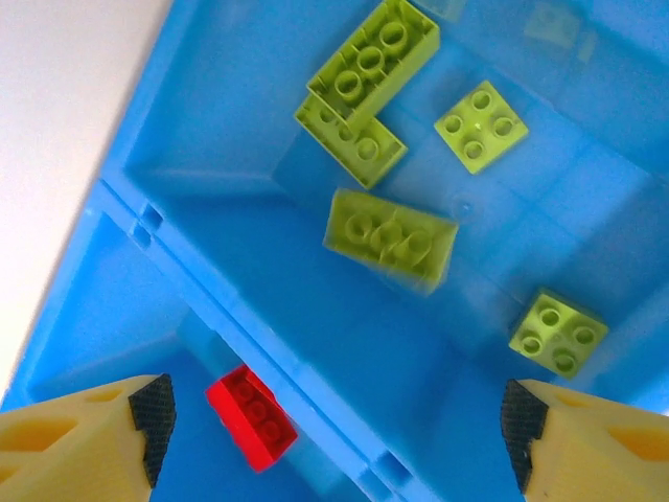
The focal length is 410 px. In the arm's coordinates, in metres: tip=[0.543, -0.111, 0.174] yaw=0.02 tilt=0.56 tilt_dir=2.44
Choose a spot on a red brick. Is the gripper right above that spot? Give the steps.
Red brick: at (251, 416)
Going straight down, the gripper lands at: (451, 284)
Error right in the image ≈ -0.122 m
Error up in the image ≈ -0.095 m
Image right, in the arm's axes = (cos(yaw), sin(yaw)) = (cos(0.02), sin(0.02)) = (1.000, 0.020)
Image up, in the arm's axes = (-sin(yaw), cos(yaw)) = (-0.020, 1.000)
Move = error right · image right + error up · image up = -0.122 · (1.000, 0.020) + (-0.095) · (-0.020, 1.000) = (-0.120, -0.097) m
Goal = tip + move = (0.543, -0.111) + (-0.120, -0.097) = (0.423, -0.208) m
Length of the move = √((-0.120)² + (-0.097)²) = 0.154 m
Lined up (within 0.02 m)? 0.154 ≥ 0.02, so no
